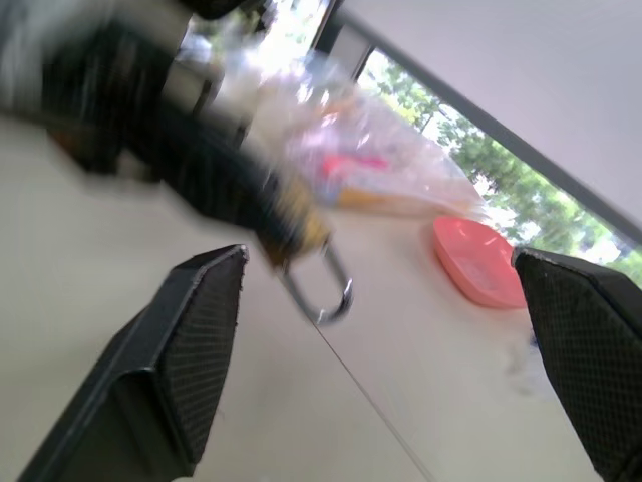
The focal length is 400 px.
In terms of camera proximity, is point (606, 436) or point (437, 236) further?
point (437, 236)

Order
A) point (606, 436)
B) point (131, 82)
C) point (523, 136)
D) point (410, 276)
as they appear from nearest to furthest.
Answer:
point (606, 436)
point (131, 82)
point (410, 276)
point (523, 136)

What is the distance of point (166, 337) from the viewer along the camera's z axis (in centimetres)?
6.2

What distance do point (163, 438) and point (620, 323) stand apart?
0.254 ft

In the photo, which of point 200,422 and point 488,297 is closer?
point 200,422

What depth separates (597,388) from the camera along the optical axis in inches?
2.73

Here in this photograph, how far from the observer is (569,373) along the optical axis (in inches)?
3.04

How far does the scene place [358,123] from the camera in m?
0.615

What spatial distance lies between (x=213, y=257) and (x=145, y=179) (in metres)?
0.067

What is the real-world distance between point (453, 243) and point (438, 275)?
6.6 cm

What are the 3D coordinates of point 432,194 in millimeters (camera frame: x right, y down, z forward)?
(170, -67, 576)

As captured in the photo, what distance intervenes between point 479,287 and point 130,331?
0.476 meters

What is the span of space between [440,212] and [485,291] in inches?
6.46

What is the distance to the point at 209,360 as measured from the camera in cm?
7.5

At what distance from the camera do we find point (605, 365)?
0.067 m

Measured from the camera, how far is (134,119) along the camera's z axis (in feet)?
0.394

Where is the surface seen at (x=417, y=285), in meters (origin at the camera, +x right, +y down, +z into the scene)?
(0.119, 0.052, 0.461)

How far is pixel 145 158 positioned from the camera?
12.7cm

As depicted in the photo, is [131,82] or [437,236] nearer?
[131,82]

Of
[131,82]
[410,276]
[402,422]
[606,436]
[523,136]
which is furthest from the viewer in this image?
[523,136]

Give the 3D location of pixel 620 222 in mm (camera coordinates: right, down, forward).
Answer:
(480, -29, 617)

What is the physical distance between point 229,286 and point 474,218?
0.604 meters

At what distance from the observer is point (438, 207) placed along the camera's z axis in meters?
0.589
